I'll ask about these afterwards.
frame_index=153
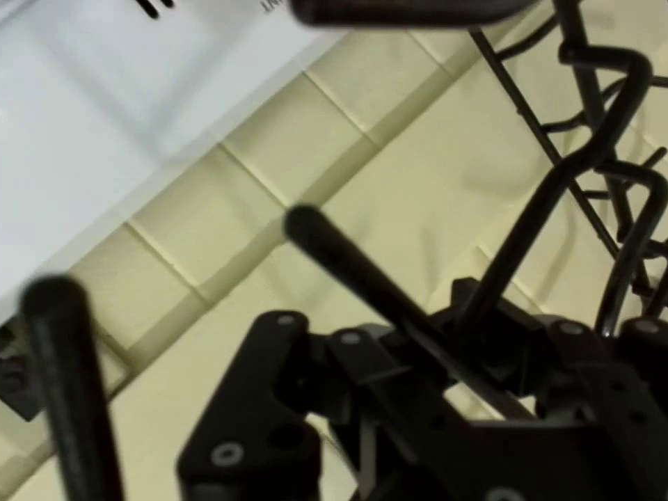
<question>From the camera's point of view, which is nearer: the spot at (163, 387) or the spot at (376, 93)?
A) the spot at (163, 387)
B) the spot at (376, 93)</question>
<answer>A</answer>
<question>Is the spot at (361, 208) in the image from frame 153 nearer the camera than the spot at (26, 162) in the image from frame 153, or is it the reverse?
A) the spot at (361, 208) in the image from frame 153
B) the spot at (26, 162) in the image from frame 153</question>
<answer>B</answer>
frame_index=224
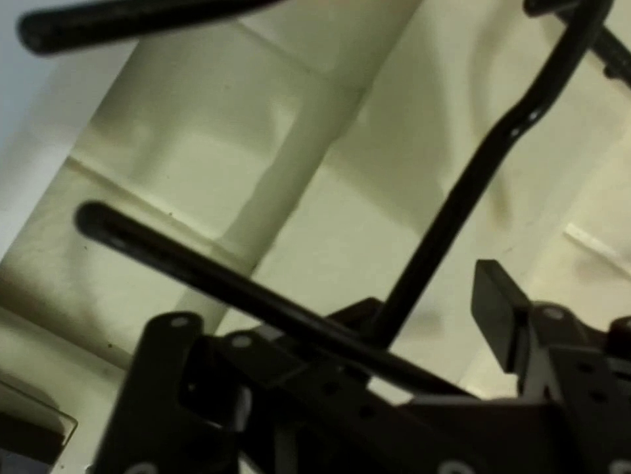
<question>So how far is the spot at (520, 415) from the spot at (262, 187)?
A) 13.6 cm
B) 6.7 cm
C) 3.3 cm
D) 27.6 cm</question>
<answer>A</answer>
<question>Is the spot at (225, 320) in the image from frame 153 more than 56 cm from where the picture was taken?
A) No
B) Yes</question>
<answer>A</answer>
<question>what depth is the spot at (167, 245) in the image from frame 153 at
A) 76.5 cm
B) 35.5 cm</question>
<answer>B</answer>
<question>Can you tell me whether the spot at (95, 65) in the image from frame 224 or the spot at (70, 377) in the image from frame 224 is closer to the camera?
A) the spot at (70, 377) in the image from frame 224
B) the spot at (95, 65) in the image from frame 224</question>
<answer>B</answer>
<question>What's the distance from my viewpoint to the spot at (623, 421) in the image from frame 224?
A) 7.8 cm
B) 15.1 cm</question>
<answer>A</answer>
